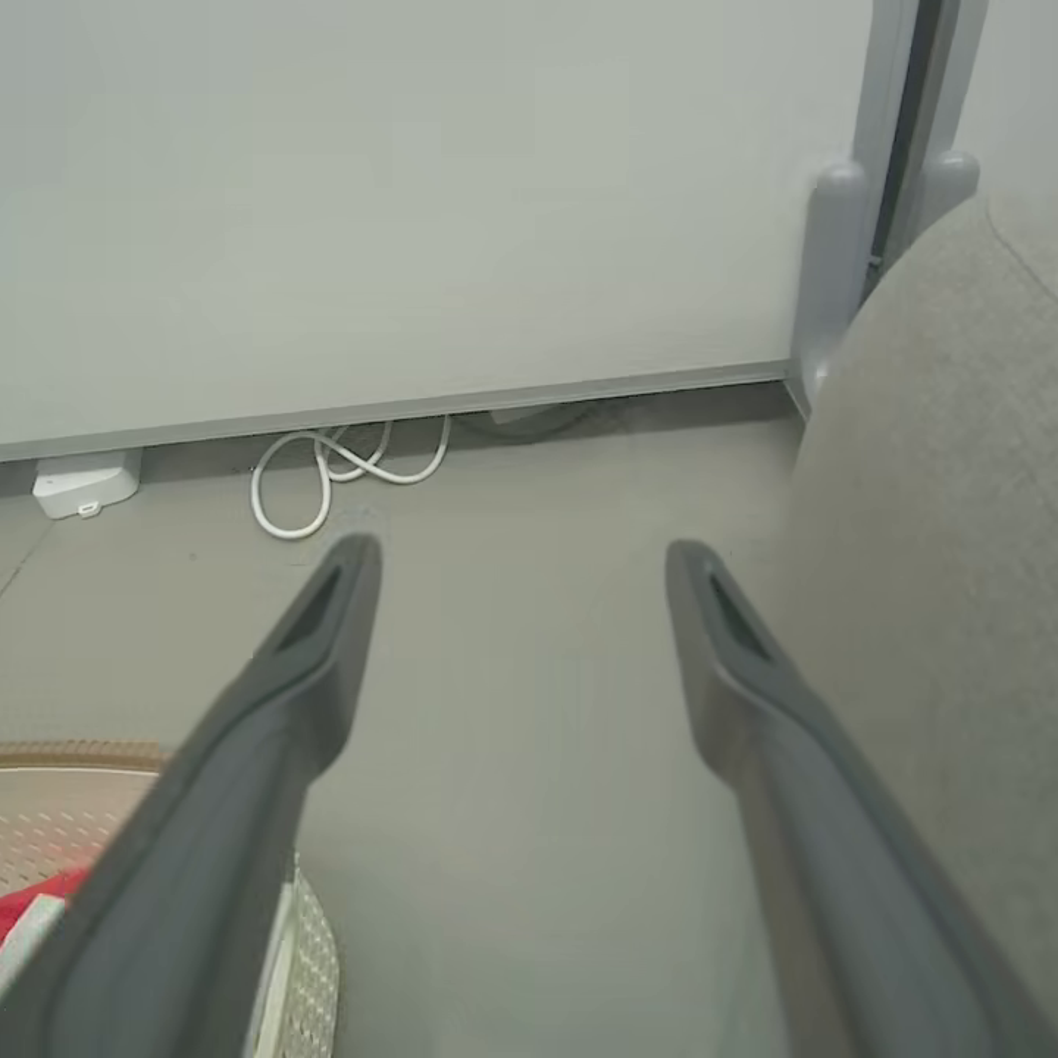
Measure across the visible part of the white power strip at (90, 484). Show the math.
Actual size ≈ 10.1 cm
Endpoints: (32, 491), (139, 480)
Size in the image = √((139 − 32)² + (491 − 480)²) = 108 px
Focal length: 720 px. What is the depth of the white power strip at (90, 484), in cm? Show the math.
Depth = focal length × actual size / size in the image = 720 × 10.1 / 108 = 67.3 cm
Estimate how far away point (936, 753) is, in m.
0.199
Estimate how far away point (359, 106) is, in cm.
48.0
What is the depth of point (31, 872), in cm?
40.1
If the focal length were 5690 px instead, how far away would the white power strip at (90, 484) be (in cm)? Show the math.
Depth = focal length × actual size / size in the image = 5690 × 10.1 / 108 = 532.1 cm
